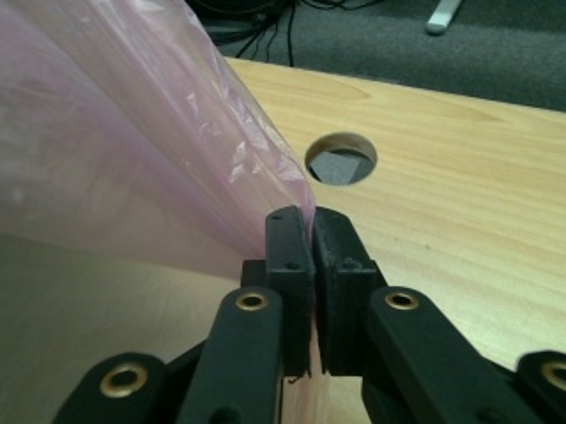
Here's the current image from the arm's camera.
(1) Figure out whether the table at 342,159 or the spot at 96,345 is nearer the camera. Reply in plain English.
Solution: Between the spot at 96,345 and the table at 342,159, the one that comes first in depth is the spot at 96,345.
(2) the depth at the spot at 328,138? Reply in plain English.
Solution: The camera's distance to the spot at 328,138 comes out to 284 mm.
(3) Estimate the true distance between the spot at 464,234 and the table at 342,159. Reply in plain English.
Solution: distance from the spot at 464,234 to the table at 342,159 is roughly 96 mm
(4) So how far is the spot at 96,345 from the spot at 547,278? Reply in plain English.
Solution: A straight line from the spot at 96,345 to the spot at 547,278 would be 247 mm long.
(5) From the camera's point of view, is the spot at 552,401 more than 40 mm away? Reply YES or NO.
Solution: YES
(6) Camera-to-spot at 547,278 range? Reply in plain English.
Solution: Along the camera's viewing axis, the spot at 547,278 is 202 mm out.
